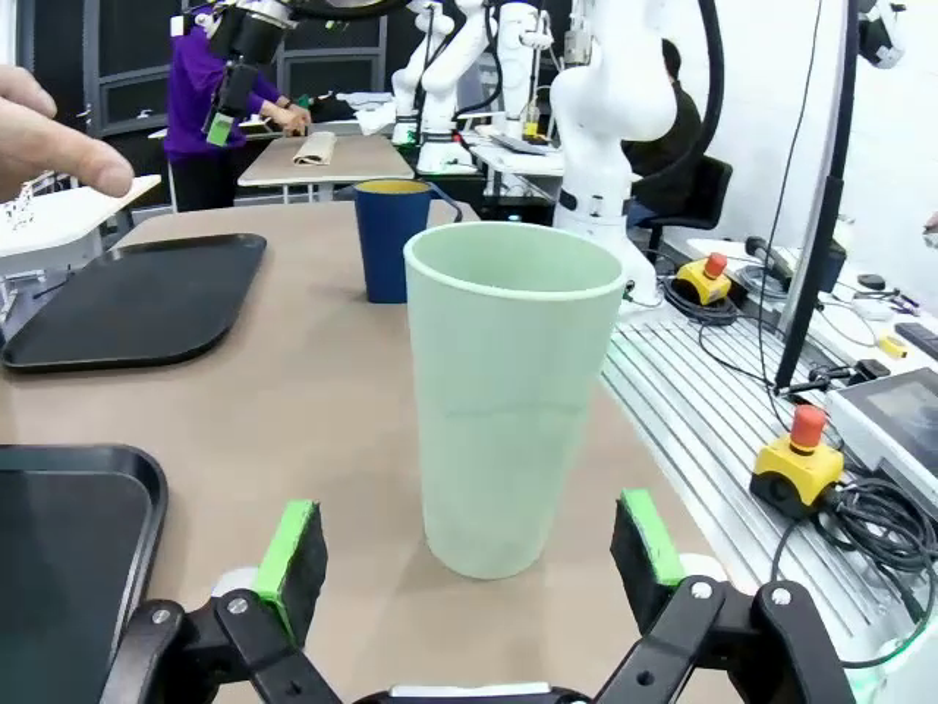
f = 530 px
1. Give me the signed offset of the dark-blue mug from the camera along each of the axes x forward, y left, z up, in cm.
(47.3, 7.0, 14.2)
2. Relative to the camera, what is the 3D location of the tall pale-green tumbler? Give three values in cm along the axes x forward, y left, z up.
(16.8, -1.5, 1.7)
